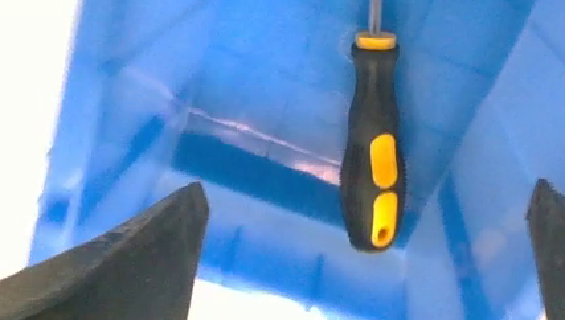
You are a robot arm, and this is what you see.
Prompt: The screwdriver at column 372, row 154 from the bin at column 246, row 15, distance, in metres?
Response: 0.082

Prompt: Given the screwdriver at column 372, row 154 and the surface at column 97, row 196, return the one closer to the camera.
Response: surface at column 97, row 196

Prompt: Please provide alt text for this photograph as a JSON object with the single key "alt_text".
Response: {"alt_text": "A black and yellow screwdriver in a blue bin, with dark gripper fingers at the lower edges."}

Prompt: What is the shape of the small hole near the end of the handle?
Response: Round

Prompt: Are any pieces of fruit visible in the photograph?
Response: No, none are visible.

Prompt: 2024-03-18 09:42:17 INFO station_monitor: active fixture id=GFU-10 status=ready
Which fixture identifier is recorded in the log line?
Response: GFU-10

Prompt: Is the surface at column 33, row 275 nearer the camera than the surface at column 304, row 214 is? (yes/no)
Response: Yes

